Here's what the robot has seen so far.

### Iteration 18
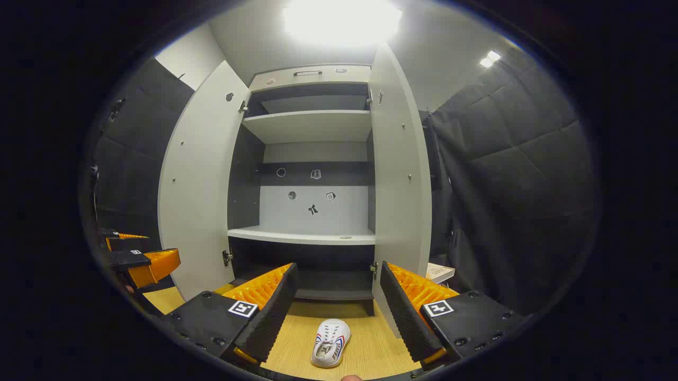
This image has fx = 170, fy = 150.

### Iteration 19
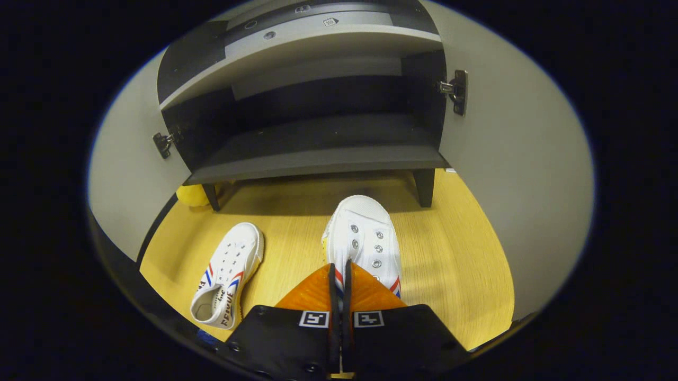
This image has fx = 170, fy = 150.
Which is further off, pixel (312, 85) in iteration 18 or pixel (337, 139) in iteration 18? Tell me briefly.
I think pixel (337, 139) in iteration 18.
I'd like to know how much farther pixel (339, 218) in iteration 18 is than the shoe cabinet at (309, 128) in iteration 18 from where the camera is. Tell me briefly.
Around 11.9 cm deeper.
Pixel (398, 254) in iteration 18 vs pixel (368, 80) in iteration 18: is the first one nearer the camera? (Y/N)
Y
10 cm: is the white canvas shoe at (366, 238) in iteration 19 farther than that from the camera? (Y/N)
Y
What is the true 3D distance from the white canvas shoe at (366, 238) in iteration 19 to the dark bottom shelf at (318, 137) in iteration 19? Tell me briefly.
Looks like 19.6 cm.
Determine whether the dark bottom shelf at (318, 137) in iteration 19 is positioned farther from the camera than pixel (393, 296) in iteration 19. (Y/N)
Y
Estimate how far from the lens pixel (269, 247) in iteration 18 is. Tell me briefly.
I'd estimate 64.1 cm.
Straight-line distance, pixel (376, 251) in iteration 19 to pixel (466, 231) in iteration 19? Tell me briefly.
I'd say 20.4 cm.
